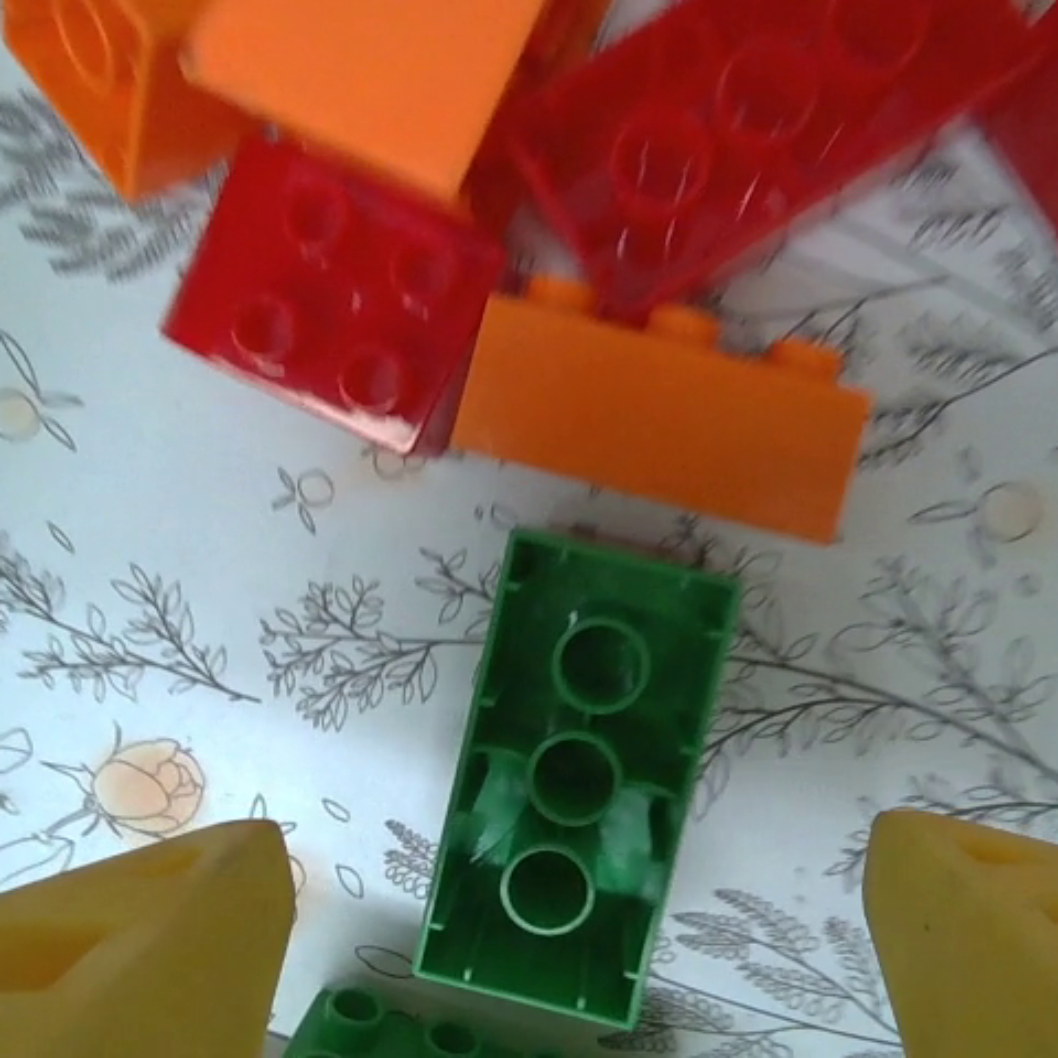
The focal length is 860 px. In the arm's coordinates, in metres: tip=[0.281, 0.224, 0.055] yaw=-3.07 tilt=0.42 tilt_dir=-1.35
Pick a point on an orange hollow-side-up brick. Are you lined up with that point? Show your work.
Orange hollow-side-up brick: at (389, 82)
Going straight down, the gripper lands at: (589, 786)
Error right in the image ≈ -0.022 m
Error up in the image ≈ 0.090 m
Image right, in the arm's axes = (cos(yaw), sin(yaw)) = (cos(-3.07), sin(-3.07)) = (-0.997, -0.072)
Image up, in the arm's axes = (-sin(yaw), cos(yaw)) = (0.072, -0.997)
Move = error right · image right + error up · image up = -0.022 · (-0.997, -0.072) + 0.090 · (0.072, -0.997) = (0.028, -0.088) m
New position = tip + move = (0.281, 0.224) + (0.028, -0.088) = (0.309, 0.136) m
Distance to move = √(0.028² + (-0.088)²) = 0.092 m
Lined up (within 0.02 m)? 0.092 ≥ 0.02, so no
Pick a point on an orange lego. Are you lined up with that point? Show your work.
Orange lego: at (646, 413)
Going straight down, the gripper lands at: (589, 786)
Error right in the image ≈ 0.009 m
Error up in the image ≈ 0.050 m
Image right, in the arm's axes = (cos(yaw), sin(yaw)) = (cos(-3.07), sin(-3.07)) = (-0.997, -0.072)
Image up, in the arm's axes = (-sin(yaw), cos(yaw)) = (0.072, -0.997)
Move = error right · image right + error up · image up = 0.009 · (-0.997, -0.072) + 0.050 · (0.072, -0.997) = (-0.005, -0.050) m
New position = tip + move = (0.281, 0.224) + (-0.005, -0.050) = (0.276, 0.174) m
Distance to move = √((-0.005)² + (-0.050)²) = 0.050 m
Lined up (within 0.02 m)? 0.050 ≥ 0.02, so no
